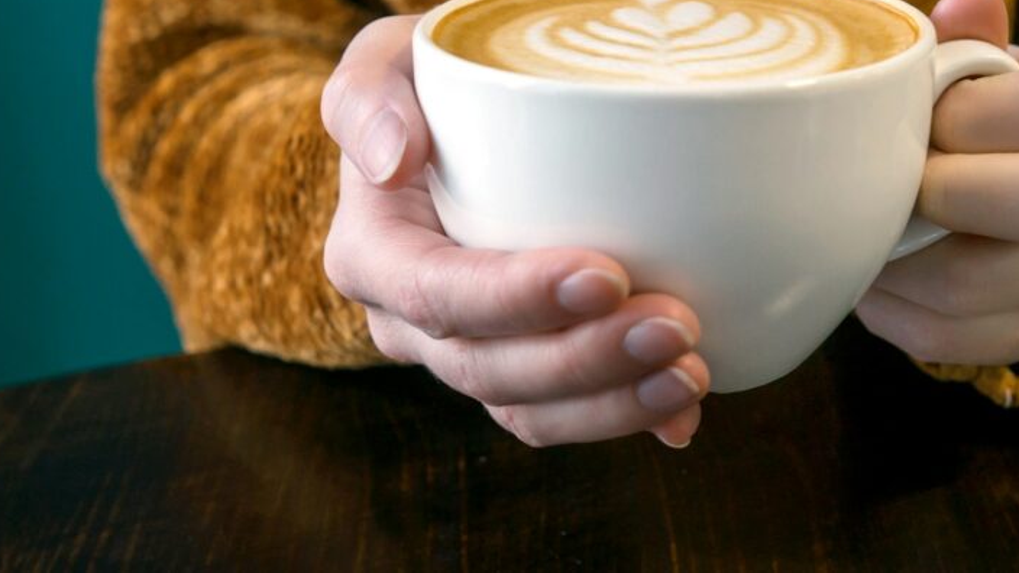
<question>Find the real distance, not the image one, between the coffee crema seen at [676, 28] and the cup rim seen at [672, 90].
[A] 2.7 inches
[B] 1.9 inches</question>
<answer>[A]</answer>
